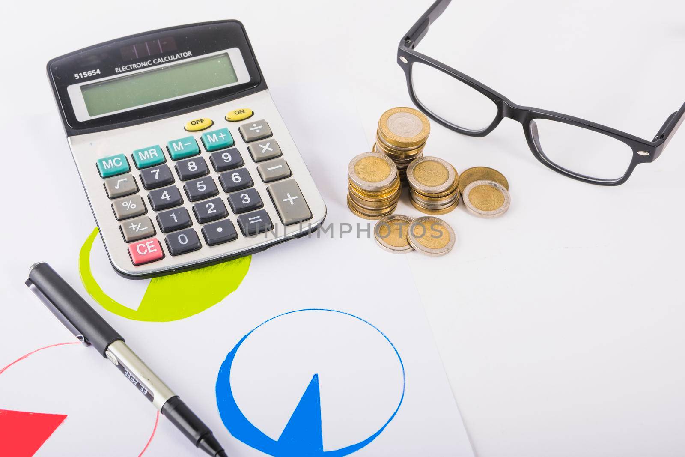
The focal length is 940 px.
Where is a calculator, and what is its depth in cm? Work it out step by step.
Location: (183, 148)
Endpoints: (90, 47), (269, 246)
Size in the image = sqrt((269 - 90)^2 + (246 - 47)^2) = 268 px
True size: about 13.6 cm
Distance = focal length * true size / size in the image = 940 * 13.6 / 268 = 47.7 cm
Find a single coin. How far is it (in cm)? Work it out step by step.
Location: (481, 175)
Endpoints: (459, 177), (506, 178)
Size in the image = sqrt((506 - 459)^2 + (178 - 177)^2) = 47 px
True size: about 2.5 cm
Distance = focal length * true size / size in the image = 940 * 2.5 / 47 = 50.0 cm
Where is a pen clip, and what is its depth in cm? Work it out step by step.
Location: (56, 312)
Endpoints: (26, 279), (88, 345)
Size in the image = sqrt((88 - 26)^2 + (345 - 279)^2) = 91 px
True size: about 4.2 cm
Distance = focal length * true size / size in the image = 940 * 4.2 / 91 = 43.4 cm
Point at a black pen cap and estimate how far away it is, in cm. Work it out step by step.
Location: (72, 307)
Endpoints: (31, 267), (109, 344)
Size in the image = sqrt((109 - 31)^2 + (344 - 267)^2) = 110 px
True size: about 5.1 cm
Distance = focal length * true size / size in the image = 940 * 5.1 / 110 = 43.6 cm
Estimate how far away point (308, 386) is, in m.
0.427
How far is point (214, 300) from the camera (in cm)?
45.1
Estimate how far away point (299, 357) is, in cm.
43.4
